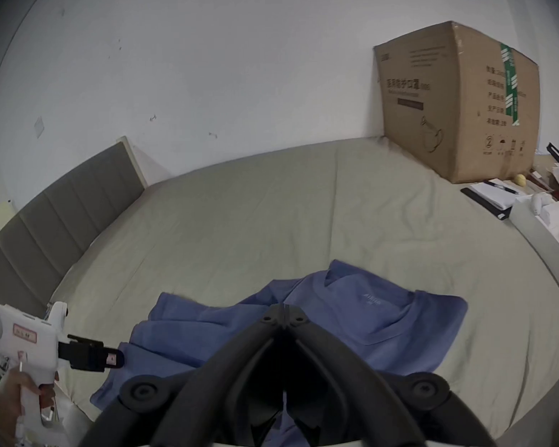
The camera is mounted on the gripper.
- Give me the direct distance from the surface at (244, 147) to the surface at (133, 245).
- 743 millimetres
- Estimate the distance between the camera and the surface at (235, 211).
- 576 millimetres
- Measure the straight-line distance from the surface at (238, 67) to the surface at (306, 270).
- 983 millimetres
- How far from the camera would you say the surface at (239, 208) is?
- 588 millimetres
- Guess how far the surface at (133, 245) is from the lens.
- 562 millimetres
